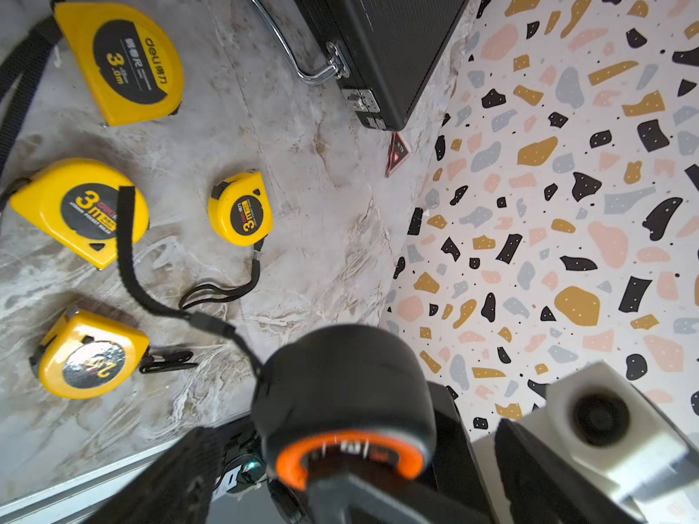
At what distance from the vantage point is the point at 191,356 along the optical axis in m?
0.298

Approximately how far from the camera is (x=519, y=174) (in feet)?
1.714

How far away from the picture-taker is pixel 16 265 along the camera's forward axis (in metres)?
0.194

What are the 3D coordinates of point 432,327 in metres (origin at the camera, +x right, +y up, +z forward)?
(0.177, -0.131, 0.616)

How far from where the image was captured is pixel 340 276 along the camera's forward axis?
453 millimetres

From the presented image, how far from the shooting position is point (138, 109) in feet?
0.638

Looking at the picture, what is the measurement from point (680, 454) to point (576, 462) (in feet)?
0.103

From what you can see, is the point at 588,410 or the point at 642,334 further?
the point at 642,334

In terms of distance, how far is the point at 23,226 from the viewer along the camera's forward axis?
191 mm

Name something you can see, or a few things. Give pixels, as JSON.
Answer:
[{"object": "black tape measure", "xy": [342, 390]}]

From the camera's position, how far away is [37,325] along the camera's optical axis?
211 mm

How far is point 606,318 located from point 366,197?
0.419m

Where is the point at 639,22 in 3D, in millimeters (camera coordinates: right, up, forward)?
(426, 329, 432)

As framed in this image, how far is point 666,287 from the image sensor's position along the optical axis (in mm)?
413

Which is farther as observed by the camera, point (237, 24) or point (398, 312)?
point (398, 312)

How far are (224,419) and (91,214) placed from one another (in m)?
0.278

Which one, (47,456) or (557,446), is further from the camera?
(47,456)

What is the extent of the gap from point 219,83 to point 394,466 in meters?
0.278
